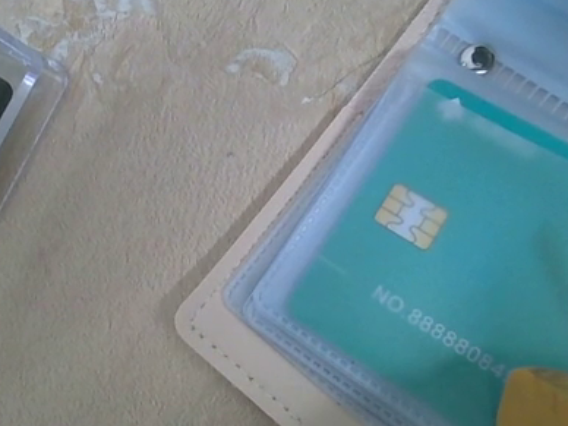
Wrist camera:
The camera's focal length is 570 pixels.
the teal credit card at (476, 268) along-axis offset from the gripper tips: 2.0 centimeters
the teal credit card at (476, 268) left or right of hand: right
